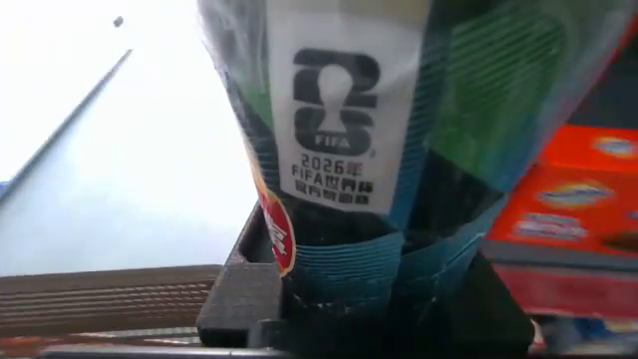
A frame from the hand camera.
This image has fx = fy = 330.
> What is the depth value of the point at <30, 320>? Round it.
I'd estimate 0.37 metres.
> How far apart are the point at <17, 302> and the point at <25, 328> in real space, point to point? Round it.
0.05 metres or so.
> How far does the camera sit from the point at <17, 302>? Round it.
Maybe 0.35 metres.
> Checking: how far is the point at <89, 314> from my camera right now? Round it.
It's roughly 0.37 metres from the lens.
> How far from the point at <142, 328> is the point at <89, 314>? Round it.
About 0.06 metres, straight-line.
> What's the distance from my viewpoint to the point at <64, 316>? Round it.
That's 0.37 metres.
